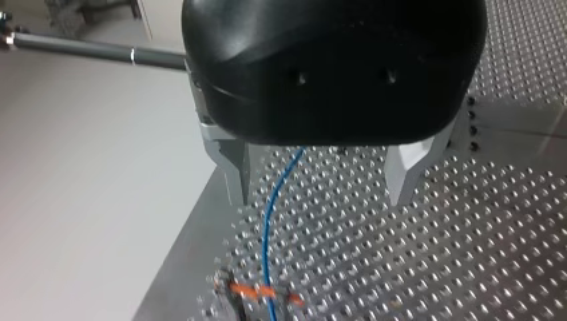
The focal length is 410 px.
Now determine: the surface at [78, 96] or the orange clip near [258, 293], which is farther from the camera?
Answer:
The surface at [78, 96].
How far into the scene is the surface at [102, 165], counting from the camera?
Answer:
Maybe 148 cm.
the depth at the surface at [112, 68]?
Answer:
Somewhere near 191 cm.
